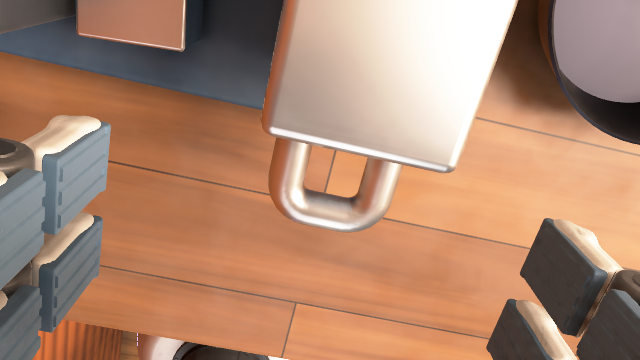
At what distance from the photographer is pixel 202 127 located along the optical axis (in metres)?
0.320

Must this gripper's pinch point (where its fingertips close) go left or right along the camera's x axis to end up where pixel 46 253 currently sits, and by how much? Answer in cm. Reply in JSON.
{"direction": "left", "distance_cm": 6.4}

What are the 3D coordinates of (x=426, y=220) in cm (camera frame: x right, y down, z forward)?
(7.2, 2.7, 34.7)

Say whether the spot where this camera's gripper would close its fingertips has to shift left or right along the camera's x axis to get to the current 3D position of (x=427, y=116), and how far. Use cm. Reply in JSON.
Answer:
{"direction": "right", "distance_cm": 3.5}

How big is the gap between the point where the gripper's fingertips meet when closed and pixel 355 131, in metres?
0.040

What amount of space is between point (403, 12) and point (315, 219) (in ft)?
0.337

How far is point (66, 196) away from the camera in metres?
0.115

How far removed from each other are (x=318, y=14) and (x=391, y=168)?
0.275 feet

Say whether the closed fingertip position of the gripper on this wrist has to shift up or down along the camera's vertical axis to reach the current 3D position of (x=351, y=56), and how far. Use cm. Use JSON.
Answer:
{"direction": "up", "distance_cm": 5.6}

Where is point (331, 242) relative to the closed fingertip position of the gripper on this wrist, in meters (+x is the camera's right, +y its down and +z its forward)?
(0.009, 0.024, 0.204)

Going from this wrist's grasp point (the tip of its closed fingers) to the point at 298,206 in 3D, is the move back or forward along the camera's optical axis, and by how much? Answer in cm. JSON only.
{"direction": "forward", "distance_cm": 7.4}

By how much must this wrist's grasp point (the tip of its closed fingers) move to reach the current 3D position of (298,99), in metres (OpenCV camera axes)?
(-0.006, -0.044, 0.012)

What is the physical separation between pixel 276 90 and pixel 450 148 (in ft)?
0.193

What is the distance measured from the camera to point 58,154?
4.36 inches

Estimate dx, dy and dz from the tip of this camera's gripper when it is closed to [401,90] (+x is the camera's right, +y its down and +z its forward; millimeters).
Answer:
(26, -46, 11)

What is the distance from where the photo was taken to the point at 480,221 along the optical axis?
0.347m

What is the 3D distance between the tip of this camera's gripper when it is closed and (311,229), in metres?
0.201

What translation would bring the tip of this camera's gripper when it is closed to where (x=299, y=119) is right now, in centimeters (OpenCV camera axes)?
(-0.6, -3.8, 1.4)

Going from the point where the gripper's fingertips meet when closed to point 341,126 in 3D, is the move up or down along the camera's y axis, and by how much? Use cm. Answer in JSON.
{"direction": "up", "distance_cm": 3.6}

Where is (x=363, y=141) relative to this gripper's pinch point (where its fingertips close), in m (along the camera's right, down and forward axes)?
(0.015, -0.031, 0.017)
